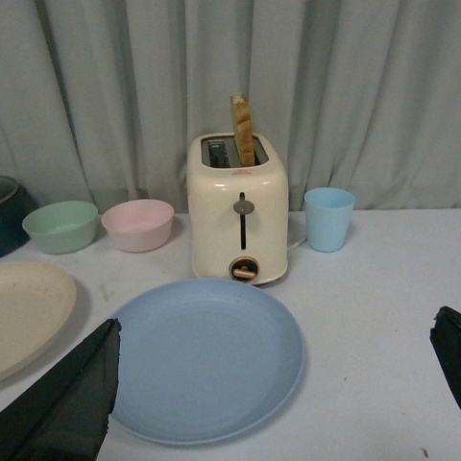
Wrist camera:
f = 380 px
Is the blue plate @ (211, 362) right of the gripper or left of it?
left
The blue plate @ (211, 362) — how far ahead of the fingertips along the approach axis? [cm] A rough figure will do. Don't use digits.
twenty-one centimetres
How much reach is still needed along the approach axis to get level with the cream toaster @ (239, 204)? [cm] A rough figure will do. Don't use digits.
thirty-three centimetres
